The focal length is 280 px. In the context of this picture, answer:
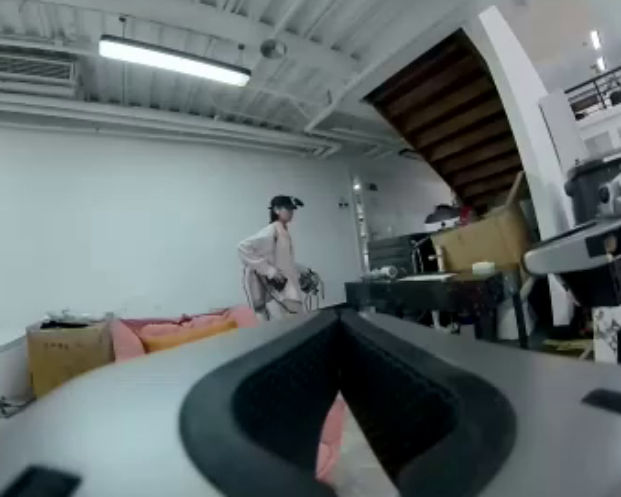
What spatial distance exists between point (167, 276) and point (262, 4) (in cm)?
266.8

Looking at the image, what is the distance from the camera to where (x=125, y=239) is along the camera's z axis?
258.9 centimetres

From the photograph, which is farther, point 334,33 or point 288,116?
point 288,116

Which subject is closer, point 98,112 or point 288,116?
point 98,112

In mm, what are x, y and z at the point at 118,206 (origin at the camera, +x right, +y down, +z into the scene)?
(-1985, -343, 2558)

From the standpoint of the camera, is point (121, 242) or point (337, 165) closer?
point (121, 242)

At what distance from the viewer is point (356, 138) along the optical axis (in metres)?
3.527

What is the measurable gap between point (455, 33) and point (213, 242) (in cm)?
321.1

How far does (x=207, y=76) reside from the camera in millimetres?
1855

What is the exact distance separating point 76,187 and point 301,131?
269.6cm

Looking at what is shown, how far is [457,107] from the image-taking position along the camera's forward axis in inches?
94.51

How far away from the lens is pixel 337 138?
11.605 ft

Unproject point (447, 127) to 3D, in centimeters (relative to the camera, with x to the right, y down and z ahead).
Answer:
(156.8, -131.8, 269.5)

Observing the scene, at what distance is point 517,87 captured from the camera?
4.848ft

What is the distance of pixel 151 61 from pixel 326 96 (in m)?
1.907

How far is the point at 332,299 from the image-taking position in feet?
12.483

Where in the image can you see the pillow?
(185, 336)

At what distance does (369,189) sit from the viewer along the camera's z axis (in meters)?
4.405
